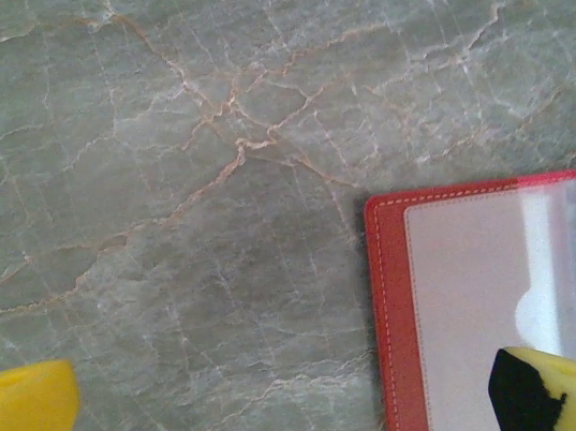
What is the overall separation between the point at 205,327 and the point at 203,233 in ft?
0.118

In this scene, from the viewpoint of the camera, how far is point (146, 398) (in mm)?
159

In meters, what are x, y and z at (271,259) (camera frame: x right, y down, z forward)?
(-0.006, 0.017, 0.158)

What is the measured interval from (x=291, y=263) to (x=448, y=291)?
2.42 inches

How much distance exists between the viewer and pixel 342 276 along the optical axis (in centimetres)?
16.0

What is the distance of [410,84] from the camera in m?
0.156

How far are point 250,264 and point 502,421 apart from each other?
3.68 inches

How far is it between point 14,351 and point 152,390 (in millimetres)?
54

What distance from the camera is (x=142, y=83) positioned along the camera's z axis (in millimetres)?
150

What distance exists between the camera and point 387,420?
0.164 metres

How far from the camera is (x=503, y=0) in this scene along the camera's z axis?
15.6cm

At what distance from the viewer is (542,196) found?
0.516ft

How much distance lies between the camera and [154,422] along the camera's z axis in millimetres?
160

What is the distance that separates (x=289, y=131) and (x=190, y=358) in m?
0.093

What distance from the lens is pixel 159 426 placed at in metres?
0.160

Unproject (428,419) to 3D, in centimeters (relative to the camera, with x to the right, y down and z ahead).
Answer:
(5.5, 8.0, 16.7)

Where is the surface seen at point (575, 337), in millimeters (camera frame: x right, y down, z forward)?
(111, 47, 164)

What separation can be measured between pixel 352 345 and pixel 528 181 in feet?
0.297
